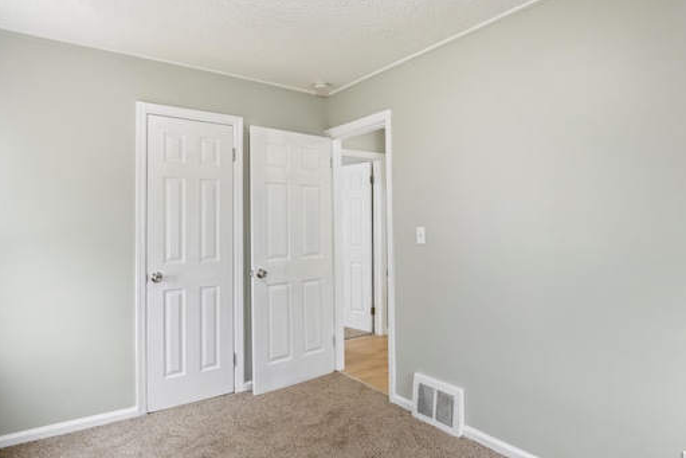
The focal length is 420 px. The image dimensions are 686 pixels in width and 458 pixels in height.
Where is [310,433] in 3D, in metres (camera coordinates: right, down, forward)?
(-0.19, 1.24, 2.61)

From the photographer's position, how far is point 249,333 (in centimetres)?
331

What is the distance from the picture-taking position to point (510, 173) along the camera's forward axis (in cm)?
228

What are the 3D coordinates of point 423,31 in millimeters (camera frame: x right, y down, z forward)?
(482, -1179, 2477)

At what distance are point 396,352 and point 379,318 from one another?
195 centimetres

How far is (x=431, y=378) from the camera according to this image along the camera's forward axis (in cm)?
274

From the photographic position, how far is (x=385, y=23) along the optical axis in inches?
93.8

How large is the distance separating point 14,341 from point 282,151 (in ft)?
6.92

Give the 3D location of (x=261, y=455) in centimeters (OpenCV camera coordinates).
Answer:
(-45, 124, 235)

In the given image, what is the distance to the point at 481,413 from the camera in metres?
2.45

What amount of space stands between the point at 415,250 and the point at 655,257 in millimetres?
1381

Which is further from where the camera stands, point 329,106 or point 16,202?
point 329,106

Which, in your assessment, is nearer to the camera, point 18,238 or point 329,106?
point 18,238

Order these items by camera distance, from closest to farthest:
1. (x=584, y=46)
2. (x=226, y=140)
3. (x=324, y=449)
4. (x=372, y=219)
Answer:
(x=584, y=46) → (x=324, y=449) → (x=226, y=140) → (x=372, y=219)

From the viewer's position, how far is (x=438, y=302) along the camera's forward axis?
106 inches

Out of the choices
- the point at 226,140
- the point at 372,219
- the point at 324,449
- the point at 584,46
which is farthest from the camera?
the point at 372,219

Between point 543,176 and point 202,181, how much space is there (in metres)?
2.25

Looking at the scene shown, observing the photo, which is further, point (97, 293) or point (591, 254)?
point (97, 293)

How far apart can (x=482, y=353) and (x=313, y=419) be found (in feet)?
3.86

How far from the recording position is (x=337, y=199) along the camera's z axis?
12.1 feet

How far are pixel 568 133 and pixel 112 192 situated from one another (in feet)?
8.90

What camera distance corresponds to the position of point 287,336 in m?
3.38

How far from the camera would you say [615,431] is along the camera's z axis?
6.18ft
